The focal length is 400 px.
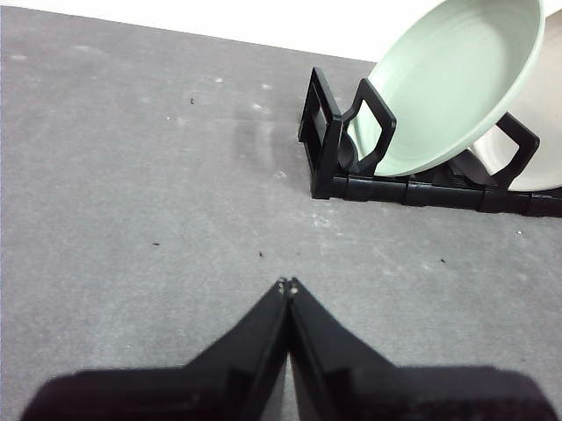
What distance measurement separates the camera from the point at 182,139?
15.56 inches

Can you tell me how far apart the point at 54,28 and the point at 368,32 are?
49.9cm

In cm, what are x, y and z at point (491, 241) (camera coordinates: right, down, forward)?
(17.9, 2.7, 35.1)

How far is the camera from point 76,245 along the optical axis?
265 mm

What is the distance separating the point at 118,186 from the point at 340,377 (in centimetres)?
29.9

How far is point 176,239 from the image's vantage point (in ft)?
0.94

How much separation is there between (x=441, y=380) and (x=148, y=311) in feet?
0.69

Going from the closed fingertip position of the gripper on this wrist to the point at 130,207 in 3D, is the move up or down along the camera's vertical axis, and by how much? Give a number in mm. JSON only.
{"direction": "up", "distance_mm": 30}

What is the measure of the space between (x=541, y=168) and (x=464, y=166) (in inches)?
2.71

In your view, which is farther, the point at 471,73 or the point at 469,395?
the point at 471,73

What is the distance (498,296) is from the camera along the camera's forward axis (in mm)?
296

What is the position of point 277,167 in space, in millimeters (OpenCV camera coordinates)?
(-10, -42, 386)

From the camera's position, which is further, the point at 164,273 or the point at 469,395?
the point at 164,273

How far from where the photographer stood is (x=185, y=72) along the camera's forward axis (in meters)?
0.53

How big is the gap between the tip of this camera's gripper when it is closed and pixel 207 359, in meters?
0.05

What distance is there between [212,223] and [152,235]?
0.04 meters

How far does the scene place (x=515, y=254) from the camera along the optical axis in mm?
341

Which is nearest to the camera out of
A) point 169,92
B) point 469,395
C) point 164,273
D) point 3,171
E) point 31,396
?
point 469,395

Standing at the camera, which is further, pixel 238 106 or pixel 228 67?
pixel 228 67

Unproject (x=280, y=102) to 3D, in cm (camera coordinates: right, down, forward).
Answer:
(-0.9, -14.0, 51.2)

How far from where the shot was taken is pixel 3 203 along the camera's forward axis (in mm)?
284

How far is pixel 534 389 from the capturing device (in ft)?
0.18

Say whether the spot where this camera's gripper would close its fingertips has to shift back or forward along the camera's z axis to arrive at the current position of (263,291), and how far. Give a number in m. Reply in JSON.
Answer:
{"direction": "forward", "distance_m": 0.129}

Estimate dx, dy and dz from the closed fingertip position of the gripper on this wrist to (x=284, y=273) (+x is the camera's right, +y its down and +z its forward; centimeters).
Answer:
(-0.2, 1.7, 14.5)

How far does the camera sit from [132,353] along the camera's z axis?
0.21 m

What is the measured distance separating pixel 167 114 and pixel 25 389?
1.004 ft

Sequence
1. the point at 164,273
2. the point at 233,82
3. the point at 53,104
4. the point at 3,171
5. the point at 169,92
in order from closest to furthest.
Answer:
the point at 164,273 → the point at 3,171 → the point at 53,104 → the point at 169,92 → the point at 233,82
